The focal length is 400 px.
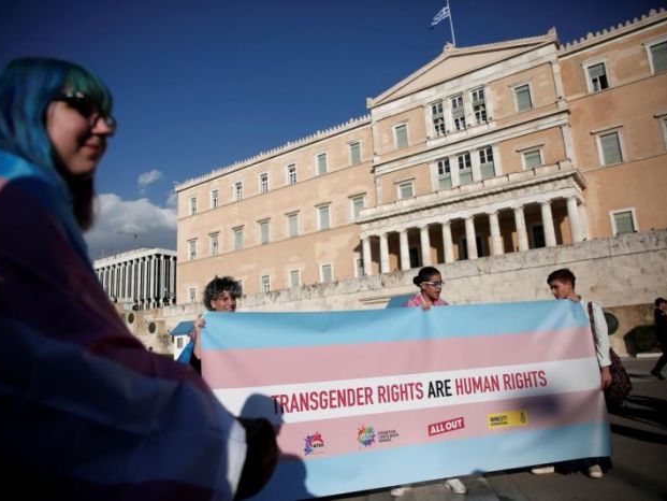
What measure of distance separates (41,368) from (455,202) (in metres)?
26.5

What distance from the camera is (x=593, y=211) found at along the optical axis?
83.6ft

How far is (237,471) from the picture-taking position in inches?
32.9

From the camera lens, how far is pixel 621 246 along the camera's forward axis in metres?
17.2

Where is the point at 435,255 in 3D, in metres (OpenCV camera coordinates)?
(7.49, 0.35, 29.47)

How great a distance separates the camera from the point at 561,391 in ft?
13.1

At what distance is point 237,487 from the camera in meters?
0.87

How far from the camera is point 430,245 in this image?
1126 inches

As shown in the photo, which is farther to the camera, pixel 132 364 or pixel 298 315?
pixel 298 315

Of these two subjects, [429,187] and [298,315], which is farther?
[429,187]

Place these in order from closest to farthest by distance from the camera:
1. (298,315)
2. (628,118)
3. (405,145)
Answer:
(298,315) < (628,118) < (405,145)

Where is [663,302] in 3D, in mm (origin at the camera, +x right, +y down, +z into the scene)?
(7456, 1175, 9144)

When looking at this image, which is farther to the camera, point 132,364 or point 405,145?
point 405,145

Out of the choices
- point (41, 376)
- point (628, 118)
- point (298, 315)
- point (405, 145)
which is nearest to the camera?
point (41, 376)

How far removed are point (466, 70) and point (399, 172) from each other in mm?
8614

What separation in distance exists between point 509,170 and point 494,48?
881 cm

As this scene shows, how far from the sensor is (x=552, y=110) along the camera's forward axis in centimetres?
2640

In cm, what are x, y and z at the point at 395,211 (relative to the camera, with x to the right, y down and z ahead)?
(431, -271, 2771)

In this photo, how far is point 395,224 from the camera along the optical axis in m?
27.9

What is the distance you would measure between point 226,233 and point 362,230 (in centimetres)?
1766

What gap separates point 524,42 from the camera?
89.2ft

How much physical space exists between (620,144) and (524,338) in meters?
27.7

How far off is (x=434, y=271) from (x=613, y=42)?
98.5 ft
